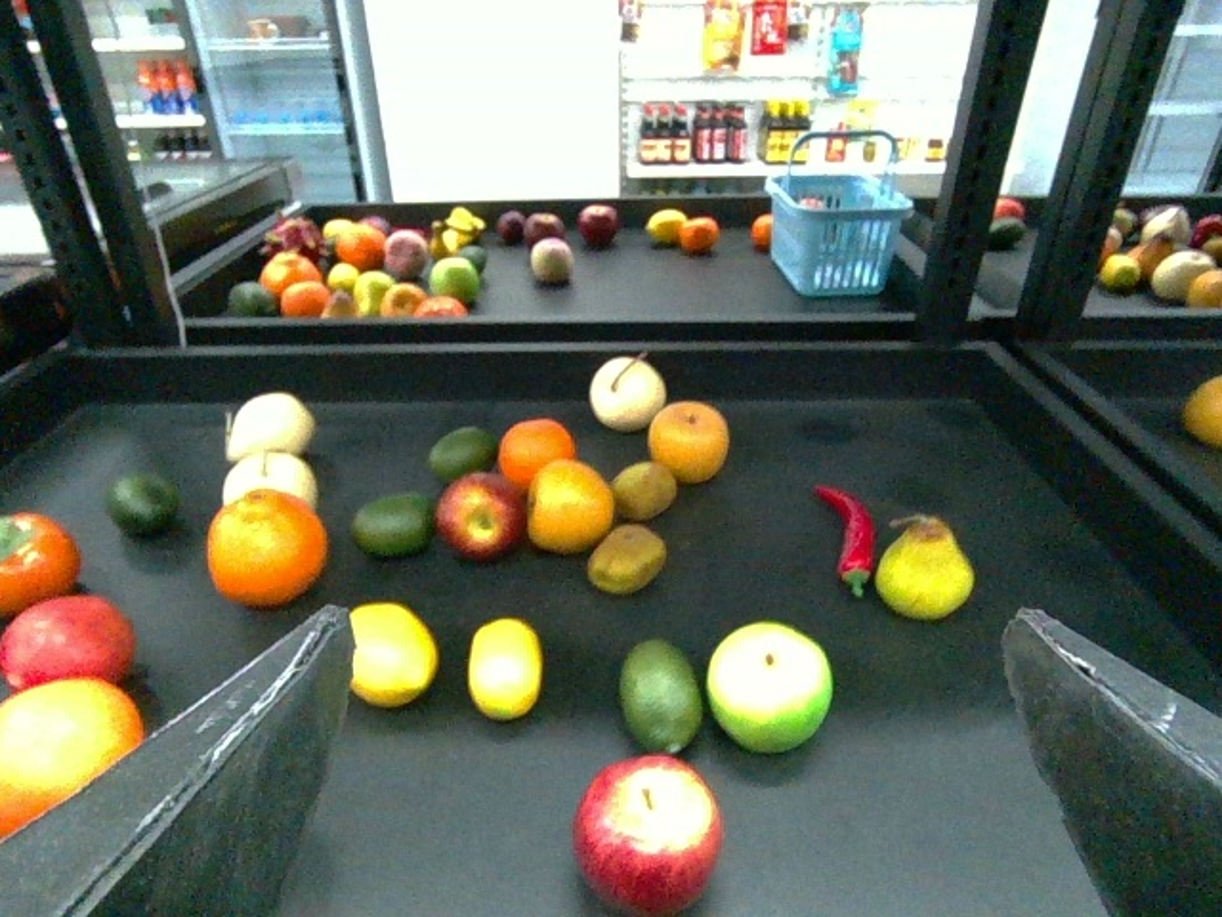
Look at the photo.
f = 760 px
I'd like the distance from the camera to the red chili at 854,568. In centimeters, please. No need to be exact.
Answer: 67 cm.
Compared to 10 cm, is the green apple at 770,673 wider?
Answer: Nope.
More than 4 cm wide: is that true of the pear at 923,577?
Answer: Yep.
Which is nearer to us in this shot, the red apple at 646,822 or the pear at 923,577?
Answer: The red apple.
